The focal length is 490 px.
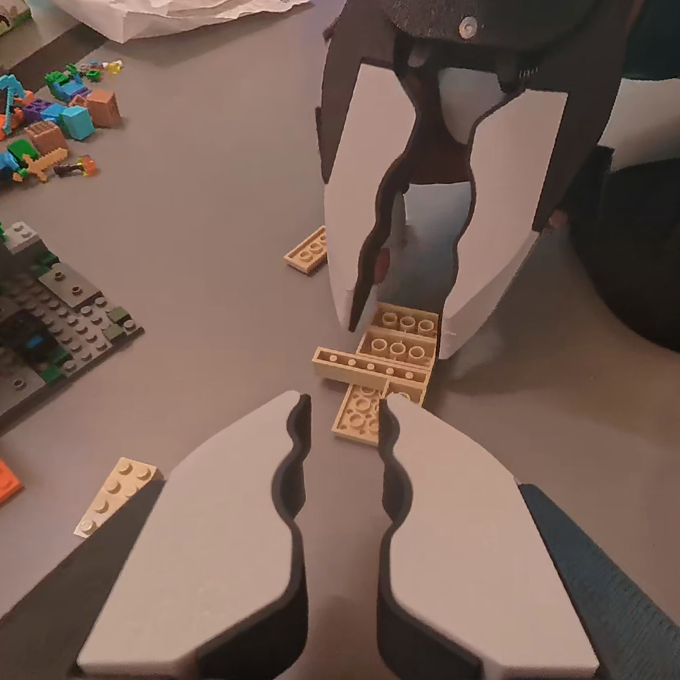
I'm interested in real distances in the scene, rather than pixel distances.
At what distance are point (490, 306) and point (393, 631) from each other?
0.470 feet

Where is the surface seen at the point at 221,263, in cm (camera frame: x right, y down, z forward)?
(-6.2, -3.6, 27.2)

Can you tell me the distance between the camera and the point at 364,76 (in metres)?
0.196

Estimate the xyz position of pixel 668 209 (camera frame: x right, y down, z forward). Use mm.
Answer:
(162, -60, 253)

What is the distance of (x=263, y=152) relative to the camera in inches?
13.51

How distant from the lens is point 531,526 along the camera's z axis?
79 mm

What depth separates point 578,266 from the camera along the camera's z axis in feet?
0.839

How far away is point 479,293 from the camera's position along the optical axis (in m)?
0.183

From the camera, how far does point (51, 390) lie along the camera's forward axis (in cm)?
21.7

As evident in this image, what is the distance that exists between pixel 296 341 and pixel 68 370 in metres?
0.102

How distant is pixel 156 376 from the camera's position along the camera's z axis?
0.725 feet

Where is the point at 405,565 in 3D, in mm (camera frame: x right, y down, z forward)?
(10, 36, 71)

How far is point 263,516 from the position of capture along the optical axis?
8.1 cm

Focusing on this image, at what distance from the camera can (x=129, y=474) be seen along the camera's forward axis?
0.178 m
